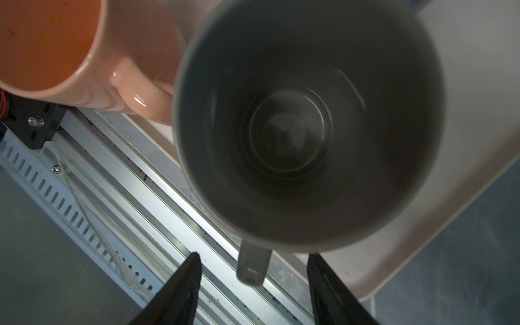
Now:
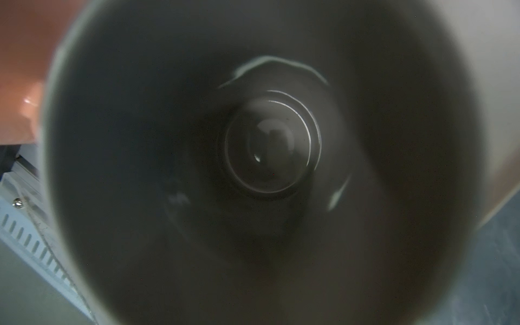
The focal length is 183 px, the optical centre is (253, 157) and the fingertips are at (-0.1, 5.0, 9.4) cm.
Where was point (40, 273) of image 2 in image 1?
[69, 235]
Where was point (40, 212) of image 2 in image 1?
[75, 179]
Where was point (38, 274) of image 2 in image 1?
[67, 235]
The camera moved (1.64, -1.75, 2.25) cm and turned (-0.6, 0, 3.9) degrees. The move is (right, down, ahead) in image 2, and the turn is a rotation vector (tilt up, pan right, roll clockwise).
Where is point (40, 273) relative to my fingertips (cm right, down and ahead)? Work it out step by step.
In image 1: (69, 235)
Lens distortion: small
Corrected for the turn = (69, 235) rotated by (0.6, 0, -3.9) degrees = (76, 245)
Disparity in x = 76 − 40 = 36 px
Pixels from centre = 76 − 253 = -177 px
Depth = (focal length × move right − pixels from centre × move ahead) / disparity = (183 × 1.64 − (-177) × 2.25) / 36 = (300.12 − (-398.25)) / 36 = 698.37 / 36 = 19.4 cm
Right of the camera ≈ -22.7 cm
Down from the camera ≈ 11.7 cm
From the fingertips = (right, down, depth) − fingertips = (-22.7, 11.7, 19.4) − (-0.1, 5.0, 9.4) = (-22.6, 6.7, 10.0) cm
If I closed now, would that point be between the fingertips? no
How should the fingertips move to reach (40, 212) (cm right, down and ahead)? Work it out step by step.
In image 1: (75, 179)
Lens distortion: small
Corrected for the turn = (75, 179) rotated by (0.6, 0, -3.9) degrees = (77, 189)
Disparity in x = 77 − 40 = 37 px
Pixels from centre = 77 − 253 = -176 px
Depth = (focal length × move right − pixels from centre × move ahead) / disparity = (183 × 1.64 − (-176) × 2.25) / 37 = (300.12 − (-396)) / 37 = 696.12 / 37 = 18.8 cm
Right of the camera ≈ -22.0 cm
Down from the camera ≈ 5.4 cm
From the fingertips = (right, down, depth) − fingertips = (-22.0, 5.4, 18.8) − (-0.1, 5.0, 9.4) = (-21.9, 0.4, 9.4) cm
If I closed now, would that point be between the fingertips? no
